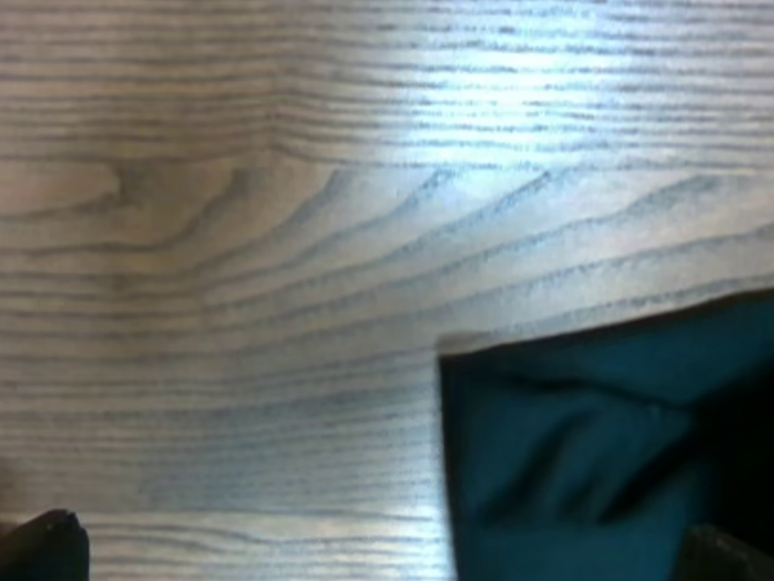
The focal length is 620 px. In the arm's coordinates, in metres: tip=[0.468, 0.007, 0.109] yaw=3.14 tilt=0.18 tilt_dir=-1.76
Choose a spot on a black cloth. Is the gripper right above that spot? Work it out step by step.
Black cloth: at (771, 414)
Where the gripper would land: (370, 333)
Error right in the picture ≈ 0.145 m
Error up in the picture ≈ -0.032 m
Picture right, in the arm's axes = (cos(yaw), sin(yaw)) = (cos(3.14), sin(3.14)) = (-1.000, 0.002)
Picture up, in the arm's axes = (-sin(yaw), cos(yaw)) = (-0.002, -1.000)
Move = error right * picture right + error up * picture up = 0.145 * (-1.000, 0.002) + (-0.032) * (-0.002, -1.000) = (-0.145, 0.032) m
Goal = tip + move = (0.468, 0.007) + (-0.145, 0.032) = (0.323, 0.039) m
Length of the move = sqrt((-0.145)^2 + 0.032^2) = 0.148 m
Lined up (within 0.02 m)? 0.148 >= 0.02, so no
